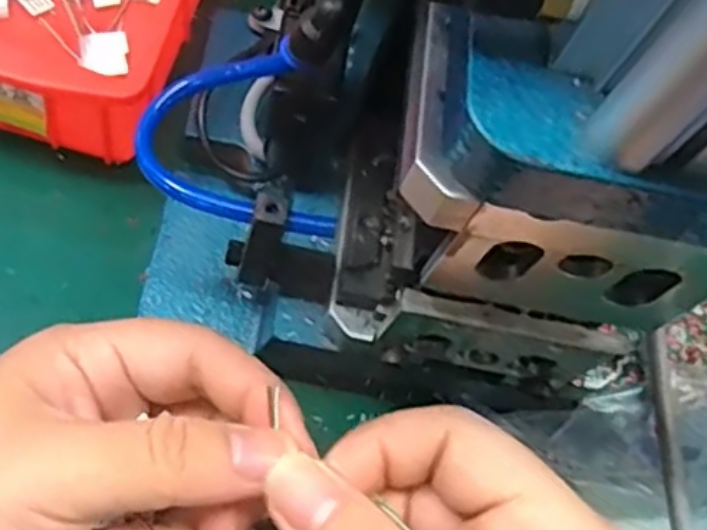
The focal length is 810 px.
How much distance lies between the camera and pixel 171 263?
0.286m

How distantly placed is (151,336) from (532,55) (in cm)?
13.2

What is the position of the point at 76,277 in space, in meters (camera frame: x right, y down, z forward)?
(-0.104, 0.005, 0.291)

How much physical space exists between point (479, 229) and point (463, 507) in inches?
3.09

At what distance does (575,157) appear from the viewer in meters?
0.142

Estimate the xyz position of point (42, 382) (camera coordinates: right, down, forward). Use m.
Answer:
(-0.085, 0.032, 0.211)

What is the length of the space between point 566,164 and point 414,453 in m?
0.111

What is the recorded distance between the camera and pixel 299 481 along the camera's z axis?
19.9cm

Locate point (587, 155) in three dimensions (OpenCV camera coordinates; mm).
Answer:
(37, -18, 142)

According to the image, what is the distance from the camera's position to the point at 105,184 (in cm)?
31.0

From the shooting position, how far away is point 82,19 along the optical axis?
1.076 ft

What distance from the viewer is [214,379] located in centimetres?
22.6

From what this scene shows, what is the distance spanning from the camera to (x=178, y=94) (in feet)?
0.806

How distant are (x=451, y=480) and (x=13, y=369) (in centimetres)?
12.0

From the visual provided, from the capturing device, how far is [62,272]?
292 mm

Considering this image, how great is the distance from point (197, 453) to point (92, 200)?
0.458 ft

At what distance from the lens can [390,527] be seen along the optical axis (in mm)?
196
